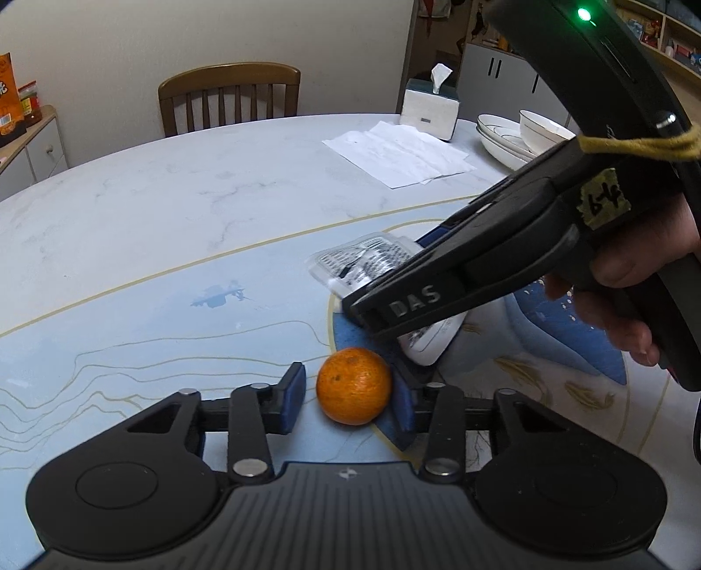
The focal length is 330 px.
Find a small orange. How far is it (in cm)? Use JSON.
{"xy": [353, 386], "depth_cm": 13.4}
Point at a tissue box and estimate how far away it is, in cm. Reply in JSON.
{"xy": [430, 110], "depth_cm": 43.8}
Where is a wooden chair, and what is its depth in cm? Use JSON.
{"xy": [229, 75], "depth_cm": 82.0}
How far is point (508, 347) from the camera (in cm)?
20.0
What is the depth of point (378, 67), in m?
1.07
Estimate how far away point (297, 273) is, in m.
0.23
